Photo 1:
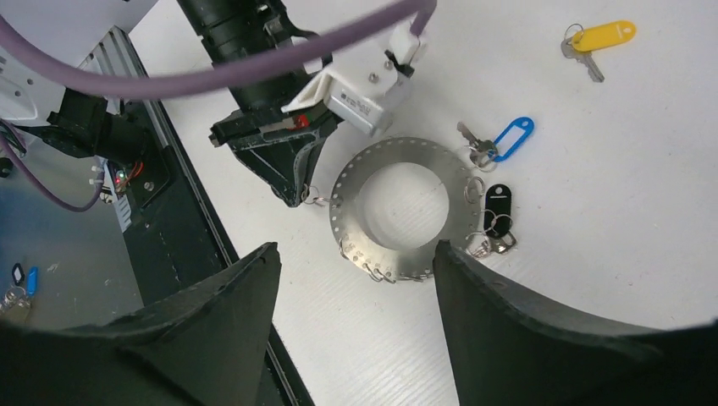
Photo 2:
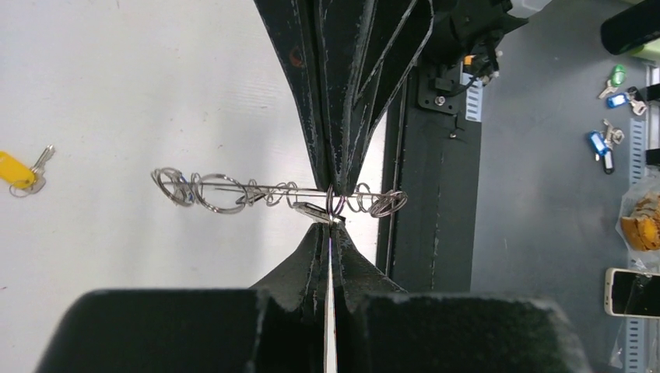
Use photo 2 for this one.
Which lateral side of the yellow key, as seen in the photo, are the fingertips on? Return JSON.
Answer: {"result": "right"}
